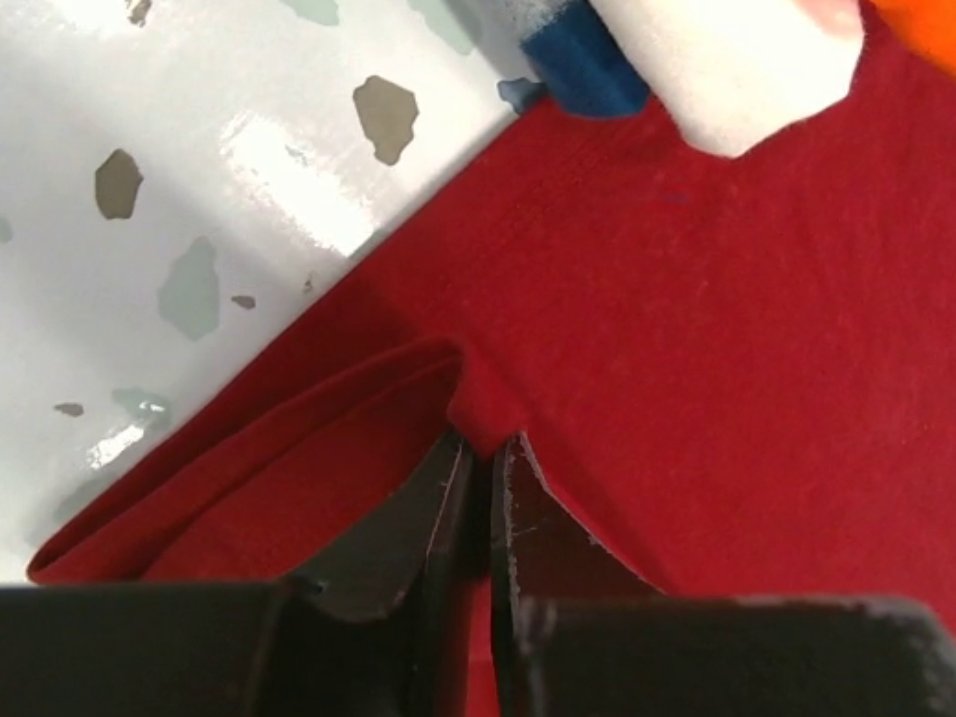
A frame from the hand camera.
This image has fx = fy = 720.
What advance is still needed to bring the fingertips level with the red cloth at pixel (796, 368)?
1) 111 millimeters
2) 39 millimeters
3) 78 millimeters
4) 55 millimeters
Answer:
3)
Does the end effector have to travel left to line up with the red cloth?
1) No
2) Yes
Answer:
1)
